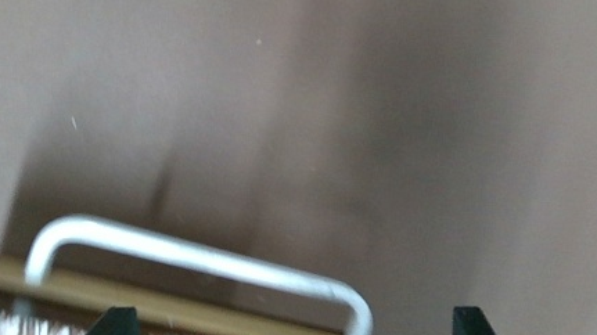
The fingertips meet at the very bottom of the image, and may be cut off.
Input: Can you confirm the white handle lies to the right of the end effector?
Output: no
Input: depth from camera for the white handle
(Unit: millimetres)
Output: 315 mm, roughly.
